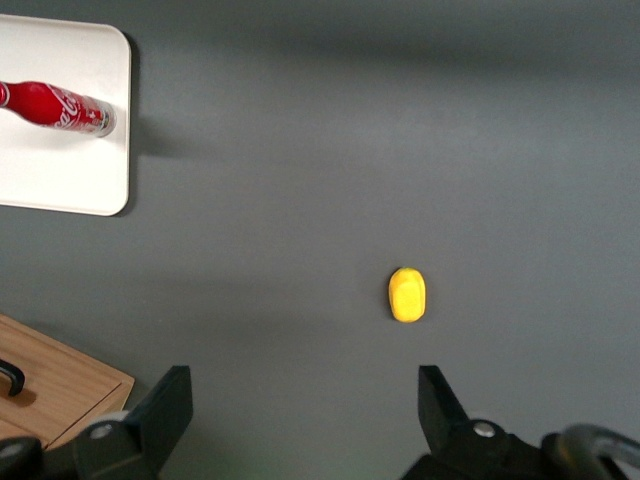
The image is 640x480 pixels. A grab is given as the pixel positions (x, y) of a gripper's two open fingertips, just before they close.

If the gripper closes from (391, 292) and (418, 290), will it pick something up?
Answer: No

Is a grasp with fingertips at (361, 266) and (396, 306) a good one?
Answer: No

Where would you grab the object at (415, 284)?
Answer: [[381, 293], [428, 290]]

